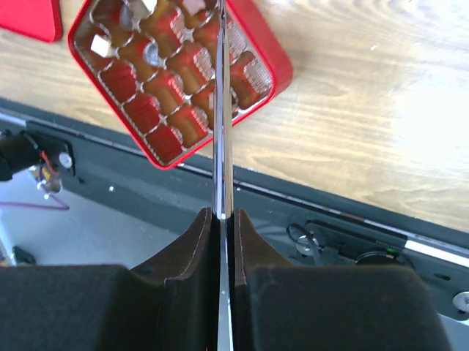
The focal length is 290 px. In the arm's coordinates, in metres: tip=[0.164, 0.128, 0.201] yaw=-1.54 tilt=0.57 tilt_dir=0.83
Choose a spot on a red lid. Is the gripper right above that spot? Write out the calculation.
Red lid: pixel (34, 18)
Going straight down, the gripper lands at: (306, 118)
Gap right in the image ~ -0.378 m
Gap up in the image ~ 0.100 m
Image right, in the arm's axes = (cos(yaw), sin(yaw)) = (cos(-1.54), sin(-1.54)) = (0.031, -1.000)
Image up, in the arm's axes = (-sin(yaw), cos(yaw)) = (1.000, 0.031)
Move = gap right * image right + gap up * image up = -0.378 * (0.031, -1.000) + 0.100 * (1.000, 0.031) = (0.088, 0.381) m
Goal = tip + move = (0.164, 0.128) + (0.088, 0.381) = (0.252, 0.509) m
Length of the move = sqrt(0.088**2 + 0.381**2) = 0.391 m
Lined up (within 0.02 m)? 0.391 >= 0.02, so no
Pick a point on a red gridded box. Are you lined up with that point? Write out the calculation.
Red gridded box: pixel (155, 77)
Going straight down, the gripper lands at: (306, 118)
Gap right in the image ~ -0.165 m
Gap up in the image ~ 0.037 m
Image right, in the arm's axes = (cos(yaw), sin(yaw)) = (cos(-1.54), sin(-1.54)) = (0.031, -1.000)
Image up, in the arm's axes = (-sin(yaw), cos(yaw)) = (1.000, 0.031)
Move = gap right * image right + gap up * image up = -0.165 * (0.031, -1.000) + 0.037 * (1.000, 0.031) = (0.032, 0.166) m
Goal = tip + move = (0.164, 0.128) + (0.032, 0.166) = (0.196, 0.294) m
Length of the move = sqrt(0.032**2 + 0.166**2) = 0.169 m
Lined up (within 0.02 m)? 0.169 >= 0.02, so no
